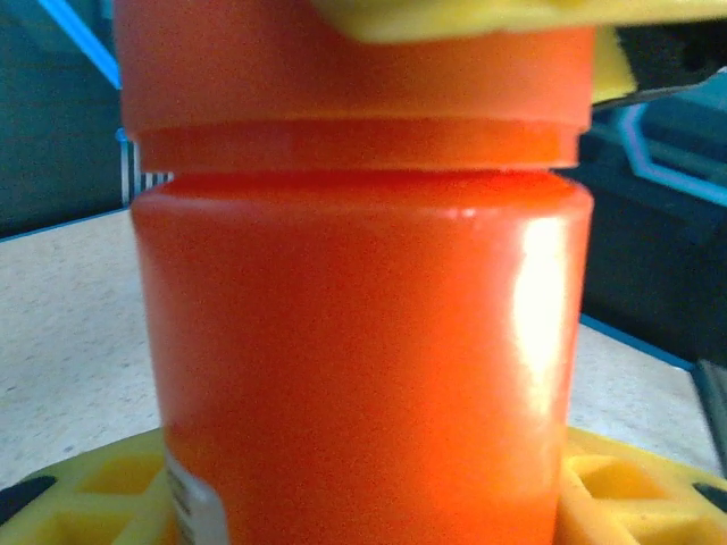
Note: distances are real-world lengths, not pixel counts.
[INFO] distance from the spot at (604, 464) to the spot at (109, 283): 459 mm.
[INFO] distance from the spot at (120, 211) to the spot at (113, 118): 113 mm.
[INFO] distance from the spot at (30, 181) to the spot at (194, 75): 544 mm.
[INFO] camera-to-spot at (109, 283) distance: 427 mm.
[INFO] the spot at (604, 464) z distance from camera: 66 mm.
[INFO] the spot at (113, 118) z-depth: 517 mm.
[INFO] closest between the spot at (120, 211) and the spot at (194, 75): The spot at (194, 75).
